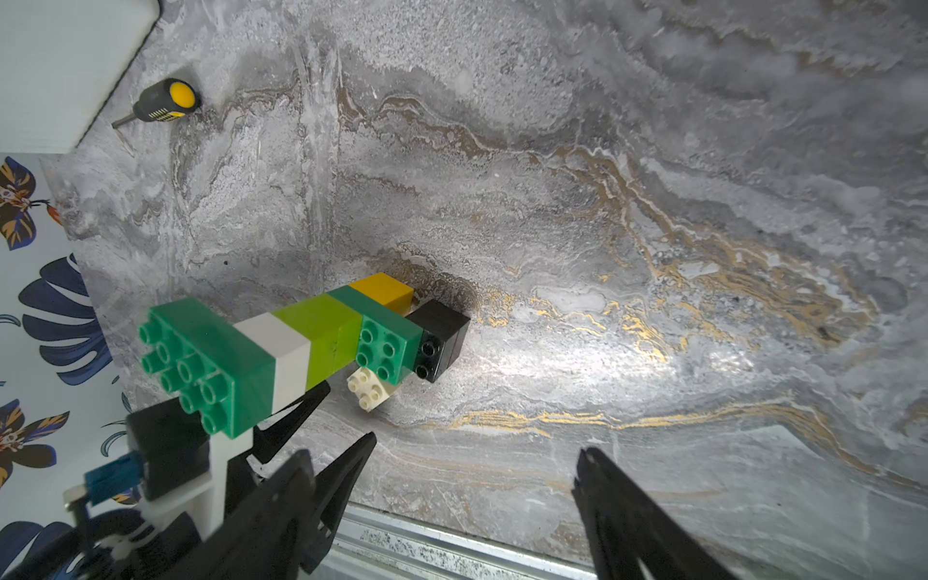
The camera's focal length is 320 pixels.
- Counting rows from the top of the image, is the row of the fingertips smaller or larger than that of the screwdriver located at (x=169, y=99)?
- The row number is larger for the fingertips.
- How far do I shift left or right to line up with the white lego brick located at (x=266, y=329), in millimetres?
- Maybe 94 millimetres left.
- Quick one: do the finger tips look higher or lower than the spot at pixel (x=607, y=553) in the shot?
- The finger tips are higher in the shot.
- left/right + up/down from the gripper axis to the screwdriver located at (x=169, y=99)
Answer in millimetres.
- It's 247 millimetres left and 96 millimetres up in the gripper's frame.
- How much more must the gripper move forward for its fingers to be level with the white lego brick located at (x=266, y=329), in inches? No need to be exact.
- It's 3 inches.
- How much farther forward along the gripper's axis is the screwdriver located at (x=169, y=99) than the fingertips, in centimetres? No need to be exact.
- About 25 centimetres along the axis.
